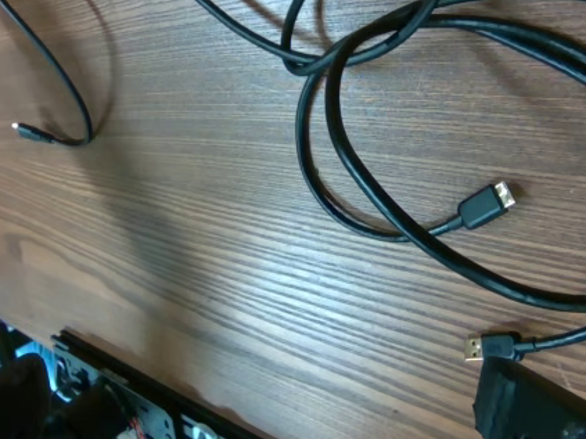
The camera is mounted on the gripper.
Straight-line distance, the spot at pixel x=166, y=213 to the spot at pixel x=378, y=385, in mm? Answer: 214 mm
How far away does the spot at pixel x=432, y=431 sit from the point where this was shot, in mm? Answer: 296 mm
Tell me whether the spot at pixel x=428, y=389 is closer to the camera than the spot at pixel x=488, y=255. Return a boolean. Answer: false
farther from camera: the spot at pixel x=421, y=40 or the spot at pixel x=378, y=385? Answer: the spot at pixel x=378, y=385
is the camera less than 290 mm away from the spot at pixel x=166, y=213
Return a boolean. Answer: false
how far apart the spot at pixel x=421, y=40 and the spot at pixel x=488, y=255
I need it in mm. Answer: 114 mm
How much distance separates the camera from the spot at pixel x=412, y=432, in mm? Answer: 306 mm
